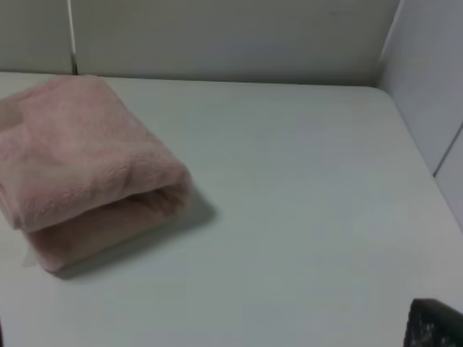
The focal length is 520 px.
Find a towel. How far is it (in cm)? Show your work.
Position in the image: (73, 163)
Opposite edges: (0, 211), (142, 123)
Size in pixels = sqrt((142 - 0)**2 + (211 - 123)**2) = 167 px
Physical size ~ 15.2 cm
Depth = focal length * physical size / size in pixels = 520 * 15.2 / 167 = 47.3 cm
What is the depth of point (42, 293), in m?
0.441
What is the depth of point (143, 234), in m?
0.495
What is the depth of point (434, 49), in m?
0.602
